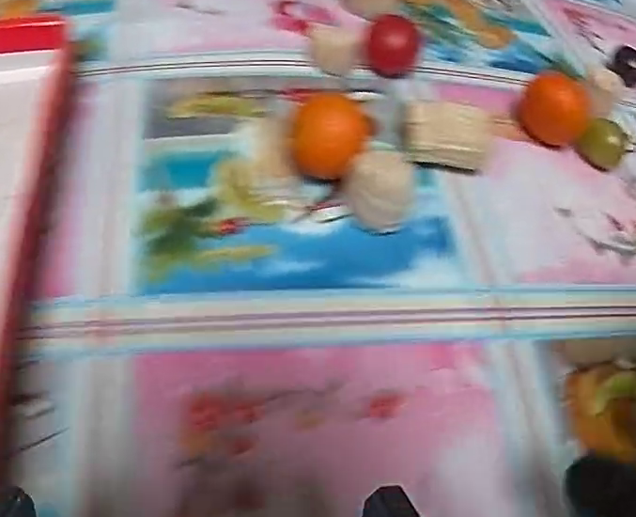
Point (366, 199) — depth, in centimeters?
21.2
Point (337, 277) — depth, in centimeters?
20.6
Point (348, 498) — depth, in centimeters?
15.8
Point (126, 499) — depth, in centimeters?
14.7
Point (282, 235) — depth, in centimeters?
21.3
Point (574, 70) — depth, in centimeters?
33.7
